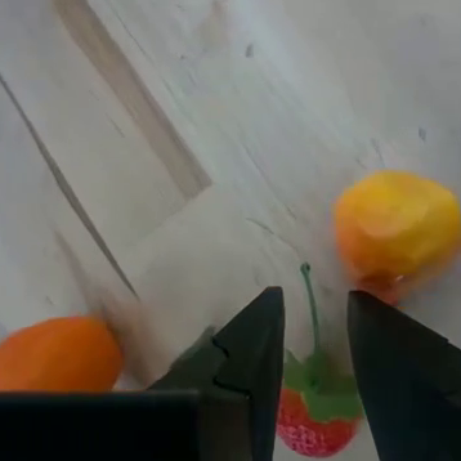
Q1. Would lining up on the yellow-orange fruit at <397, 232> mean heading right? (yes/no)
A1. yes

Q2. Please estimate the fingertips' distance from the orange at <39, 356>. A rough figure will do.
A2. approximately 3 inches

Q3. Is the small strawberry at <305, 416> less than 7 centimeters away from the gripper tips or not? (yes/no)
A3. yes

